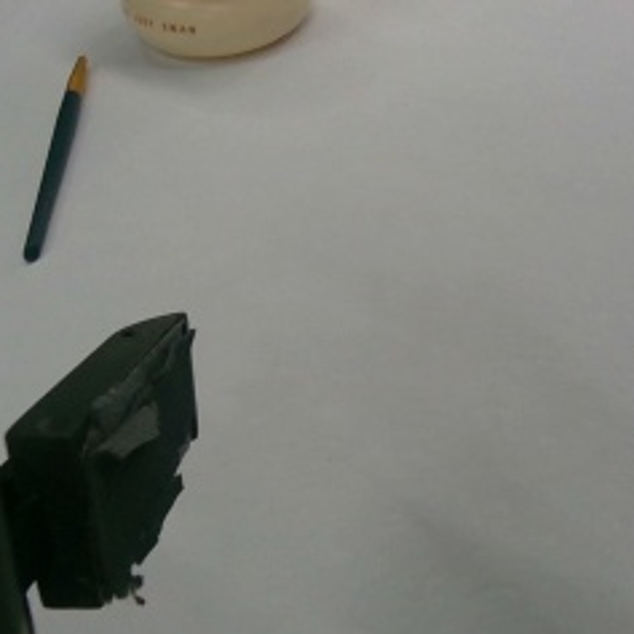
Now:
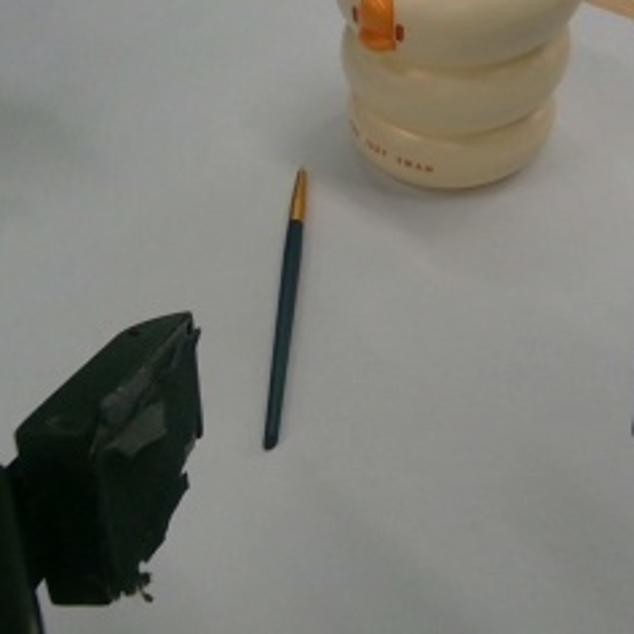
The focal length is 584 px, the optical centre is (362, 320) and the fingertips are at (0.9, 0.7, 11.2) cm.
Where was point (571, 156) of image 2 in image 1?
[351, 8]
